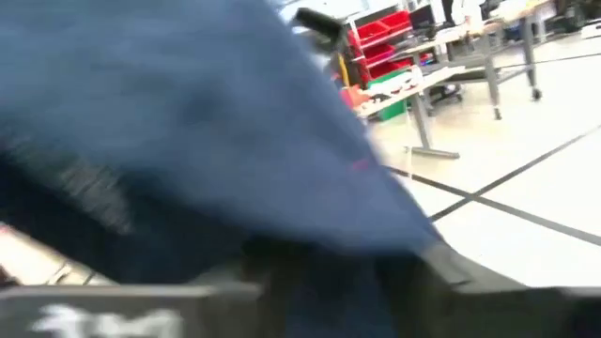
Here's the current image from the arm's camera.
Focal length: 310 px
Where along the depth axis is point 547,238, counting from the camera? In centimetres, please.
162.5 centimetres
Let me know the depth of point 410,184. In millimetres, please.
2732 millimetres
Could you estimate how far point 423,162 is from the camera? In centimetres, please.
303.1 centimetres
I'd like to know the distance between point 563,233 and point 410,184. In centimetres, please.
121.4 centimetres
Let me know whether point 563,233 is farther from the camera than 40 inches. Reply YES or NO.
YES
